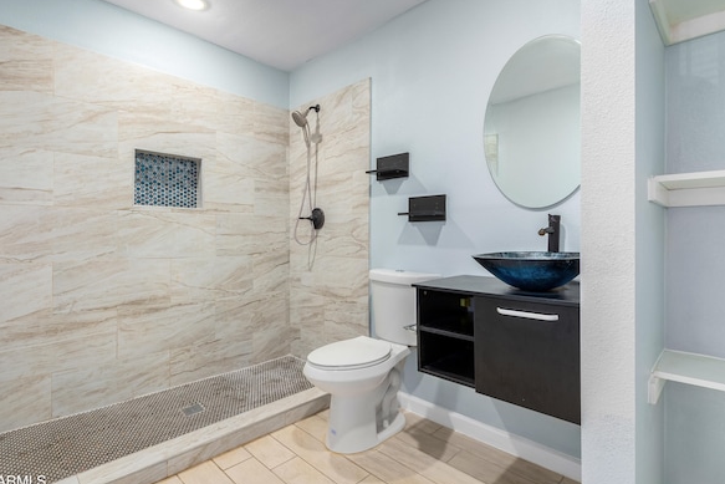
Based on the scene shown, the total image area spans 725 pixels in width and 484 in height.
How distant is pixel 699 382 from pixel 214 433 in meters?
2.04

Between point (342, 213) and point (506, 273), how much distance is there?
152 centimetres

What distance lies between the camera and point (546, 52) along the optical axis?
179 centimetres

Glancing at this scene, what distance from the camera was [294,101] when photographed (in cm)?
317

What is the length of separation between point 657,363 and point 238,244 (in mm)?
2551

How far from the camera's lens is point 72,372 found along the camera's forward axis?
2.15 m

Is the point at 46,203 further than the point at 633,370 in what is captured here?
Yes

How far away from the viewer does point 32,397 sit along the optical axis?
2.03 metres

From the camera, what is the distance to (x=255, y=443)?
204 centimetres

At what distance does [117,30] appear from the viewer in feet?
7.52

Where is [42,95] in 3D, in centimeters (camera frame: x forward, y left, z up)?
(204, 176, 81)

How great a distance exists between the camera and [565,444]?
5.74 ft

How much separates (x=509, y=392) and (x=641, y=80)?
1.12m

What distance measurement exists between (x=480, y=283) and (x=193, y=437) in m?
1.64

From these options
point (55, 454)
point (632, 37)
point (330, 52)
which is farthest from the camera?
point (330, 52)

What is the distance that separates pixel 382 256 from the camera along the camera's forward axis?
2.53m

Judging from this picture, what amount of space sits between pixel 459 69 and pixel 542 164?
2.40 ft

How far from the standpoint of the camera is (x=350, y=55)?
272 centimetres

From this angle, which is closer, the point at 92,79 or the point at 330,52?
the point at 92,79

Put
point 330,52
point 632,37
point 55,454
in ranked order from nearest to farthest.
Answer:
point 632,37 → point 55,454 → point 330,52

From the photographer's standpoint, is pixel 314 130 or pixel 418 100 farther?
pixel 314 130

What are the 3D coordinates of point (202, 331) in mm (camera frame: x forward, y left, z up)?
(2696, 1155, -644)

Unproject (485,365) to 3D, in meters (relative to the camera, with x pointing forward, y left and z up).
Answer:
(1.49, -0.48, -0.48)
